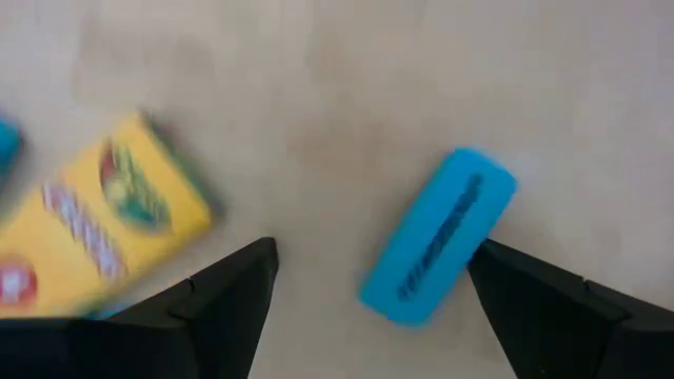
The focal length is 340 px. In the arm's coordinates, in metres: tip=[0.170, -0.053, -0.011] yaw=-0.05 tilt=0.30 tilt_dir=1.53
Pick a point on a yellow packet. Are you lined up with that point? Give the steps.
Yellow packet: pixel (95, 227)
Going straight down, the gripper lands at: (371, 246)
Error right in the picture ≈ -0.081 m
Error up in the picture ≈ 0.007 m
Picture right, in the arm's axes = (cos(yaw), sin(yaw)) = (cos(-0.05), sin(-0.05)) = (0.999, -0.050)
Picture up, in the arm's axes = (-sin(yaw), cos(yaw)) = (0.050, 0.999)
Move = error right × picture right + error up × picture up = -0.081 × (0.999, -0.050) + 0.007 × (0.050, 0.999) = (-0.081, 0.011) m
Target = tip + move = (0.170, -0.053) + (-0.081, 0.011) = (0.089, -0.042) m
Length of the move = √((-0.081)² + 0.011²) = 0.082 m
Lined up (within 0.02 m)? 0.082 ≥ 0.02, so no
